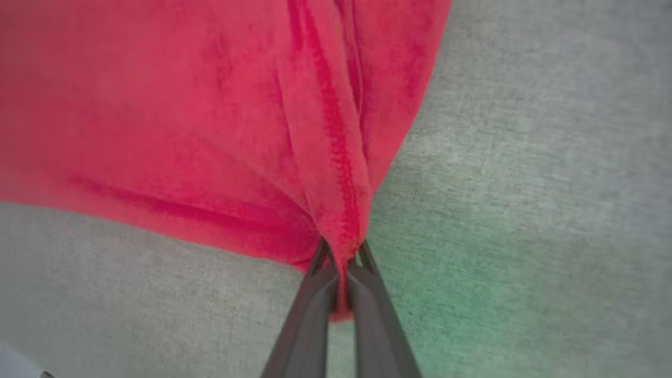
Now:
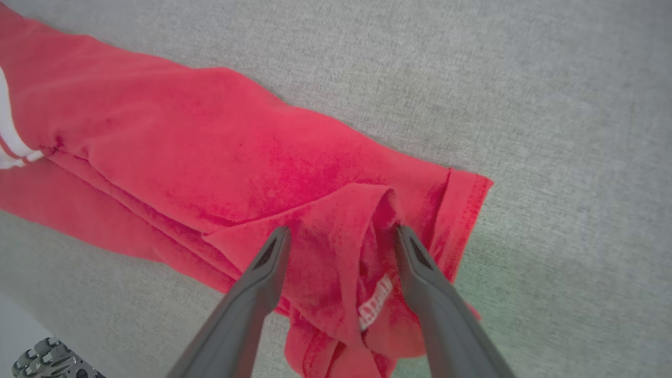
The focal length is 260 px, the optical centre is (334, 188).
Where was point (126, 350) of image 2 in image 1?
out of view
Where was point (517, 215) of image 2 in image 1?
[521, 212]
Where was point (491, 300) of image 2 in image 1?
[491, 321]
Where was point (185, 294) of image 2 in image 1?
[142, 337]
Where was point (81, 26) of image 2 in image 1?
out of view
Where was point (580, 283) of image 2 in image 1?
[604, 291]
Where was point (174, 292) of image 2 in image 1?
[130, 334]
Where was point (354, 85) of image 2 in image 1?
hidden
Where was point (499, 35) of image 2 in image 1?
out of view
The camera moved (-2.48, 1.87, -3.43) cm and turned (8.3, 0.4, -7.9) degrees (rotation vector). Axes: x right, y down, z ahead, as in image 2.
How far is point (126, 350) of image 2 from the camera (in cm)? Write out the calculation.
Same point in image 1: out of view, so can't triangulate
Depth by eye ≈ 16.8 cm
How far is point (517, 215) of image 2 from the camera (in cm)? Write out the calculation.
Same point in image 1: (521, 212)
Lens distortion: small
Corrected for the turn = (521, 212) rotated by (-8.3, -0.4, 7.9) degrees = (516, 277)
Disparity in y = 277 − 215 = 62 px
Pixels from centre = 277 − 188 = 89 px
Depth = (focal length × move down − pixels from centre × move ahead) ÷ disparity = (260 × 1.87 − 89 × (-3.43)) ÷ 62 = (486.2 − (-305.27)) ÷ 62 = 791.47 ÷ 62 = 12.8 cm
